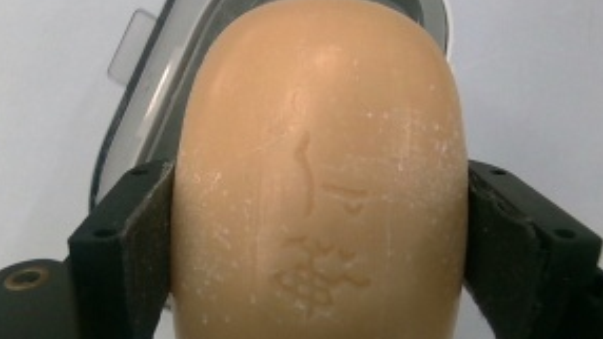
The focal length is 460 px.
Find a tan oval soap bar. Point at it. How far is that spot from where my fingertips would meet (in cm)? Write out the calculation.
Where the fingertips would meet: at (305, 182), depth ≈ 10.8 cm
Tan oval soap bar: at (319, 192), depth ≈ 7.9 cm
Ahead = object depth - fingertip depth = 7.9 - 10.8 = -2.9 cm
Right of the fingertips ≈ 0.1 cm
Down from the fingertips ≈ 0.3 cm
Distance = √(ahead² + right² + down²) = √((-2.9)² + 0.1² + 0.3²) = 2.9 cm
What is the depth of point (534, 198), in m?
0.086
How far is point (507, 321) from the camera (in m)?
0.082
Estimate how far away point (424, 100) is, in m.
0.087
